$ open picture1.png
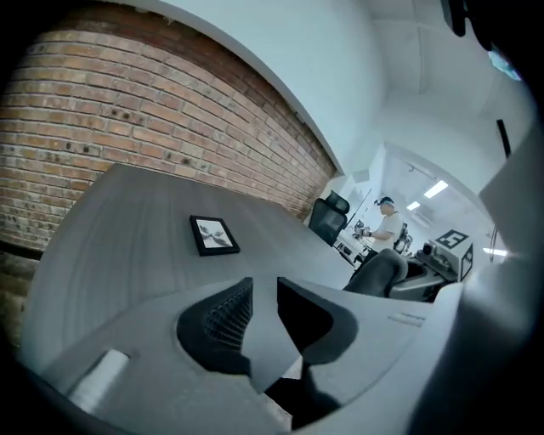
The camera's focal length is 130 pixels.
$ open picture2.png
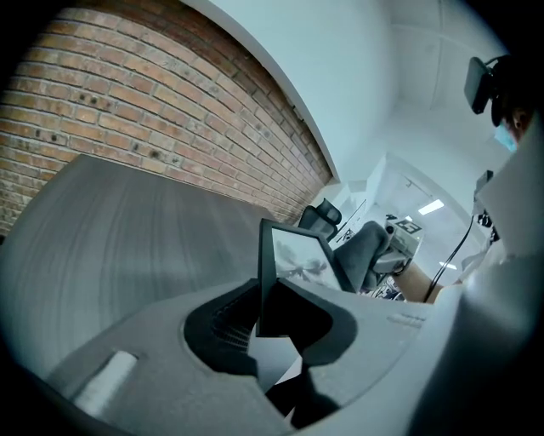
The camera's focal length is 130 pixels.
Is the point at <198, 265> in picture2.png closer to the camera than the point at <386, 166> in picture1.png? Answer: Yes
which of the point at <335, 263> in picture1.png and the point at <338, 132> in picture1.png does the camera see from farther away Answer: The point at <338, 132> in picture1.png
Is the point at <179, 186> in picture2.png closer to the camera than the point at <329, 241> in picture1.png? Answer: Yes
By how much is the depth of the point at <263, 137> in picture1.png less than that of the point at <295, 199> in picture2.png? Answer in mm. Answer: 542 mm
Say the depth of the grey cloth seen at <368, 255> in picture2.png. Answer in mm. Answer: 158 mm
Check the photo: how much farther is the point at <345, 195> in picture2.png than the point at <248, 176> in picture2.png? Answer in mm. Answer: 736 mm
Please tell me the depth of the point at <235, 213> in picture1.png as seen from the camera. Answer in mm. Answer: 574 mm
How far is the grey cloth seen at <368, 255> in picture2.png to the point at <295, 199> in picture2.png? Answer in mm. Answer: 1160 mm
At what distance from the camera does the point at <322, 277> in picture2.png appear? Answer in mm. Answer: 142 mm
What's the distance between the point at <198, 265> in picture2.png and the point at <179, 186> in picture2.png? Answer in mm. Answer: 432 mm
